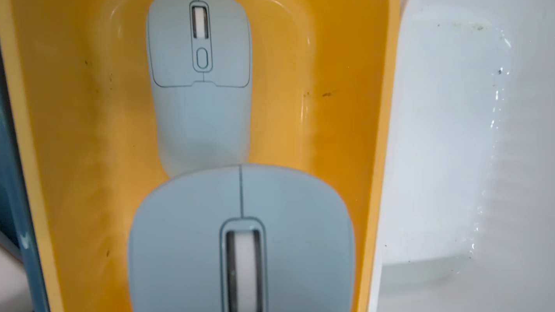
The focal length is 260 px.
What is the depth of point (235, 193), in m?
0.06
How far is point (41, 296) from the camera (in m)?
0.12
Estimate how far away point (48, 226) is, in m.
0.11
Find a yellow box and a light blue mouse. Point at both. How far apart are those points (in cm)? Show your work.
Yellow box: at (320, 4), depth ≈ 15.4 cm
Light blue mouse: at (198, 35), depth ≈ 13.2 cm
Difference in the image plane ≈ 7.3 cm
Depth difference = 15.4 - 13.2 = 2.2 cm
Distance = sqrt(difference in the image plane^2 + depth difference^2) = sqrt(7.3^2 + 2.2^2) = 7.6 cm
